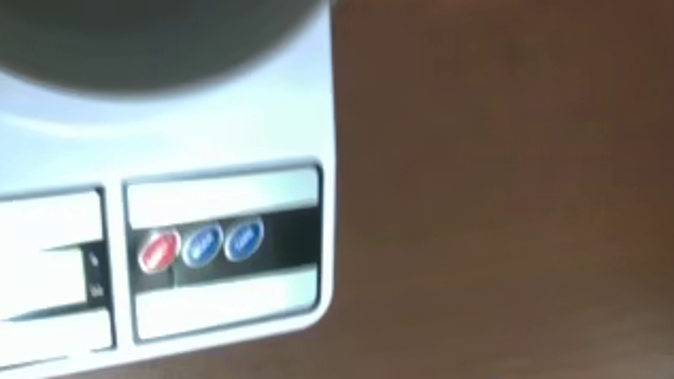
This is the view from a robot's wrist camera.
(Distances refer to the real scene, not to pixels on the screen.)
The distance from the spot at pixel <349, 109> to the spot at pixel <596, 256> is 14 centimetres.
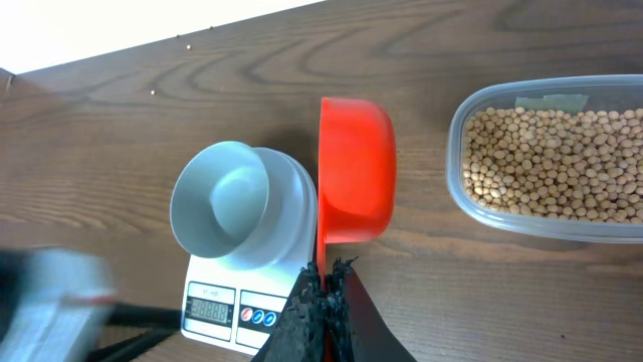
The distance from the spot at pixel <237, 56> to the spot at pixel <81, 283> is 43 centimetres.
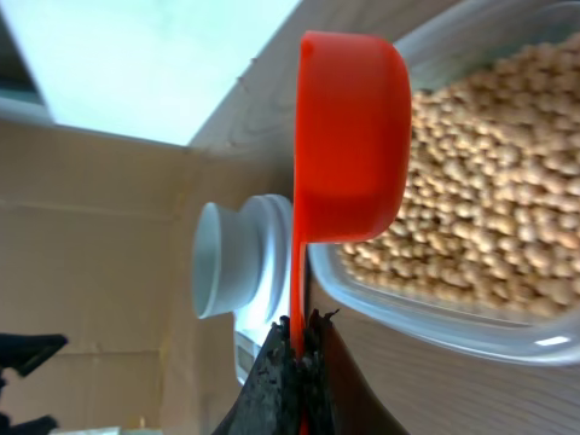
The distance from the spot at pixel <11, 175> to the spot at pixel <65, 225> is 18 centimetres.
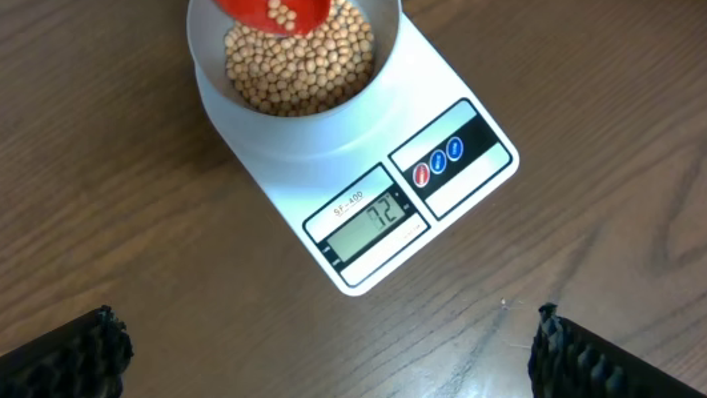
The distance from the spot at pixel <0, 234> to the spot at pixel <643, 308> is 45 centimetres.
